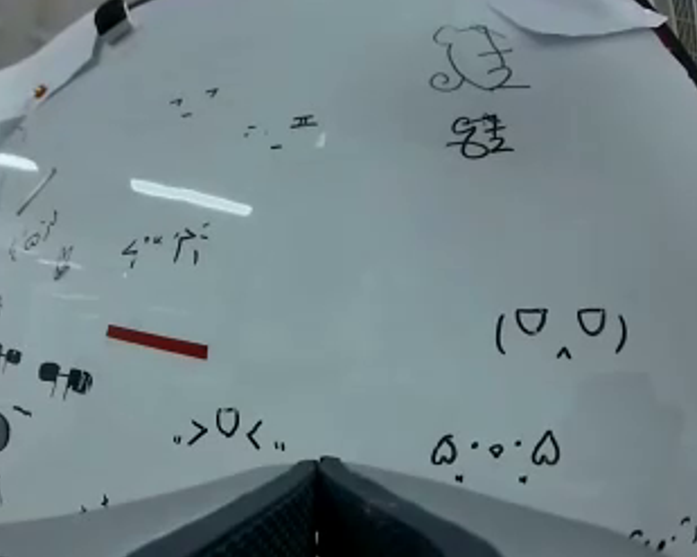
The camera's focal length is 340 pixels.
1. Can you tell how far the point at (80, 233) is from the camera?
It's about 0.290 m away.
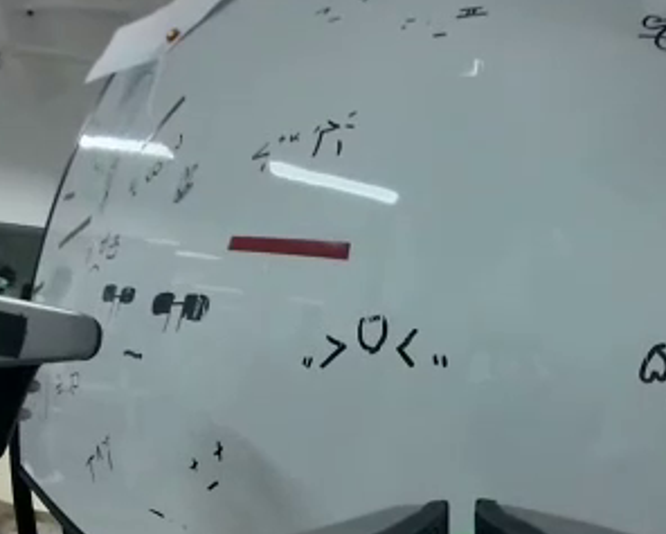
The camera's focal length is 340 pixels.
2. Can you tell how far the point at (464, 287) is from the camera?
It's about 0.159 m away.
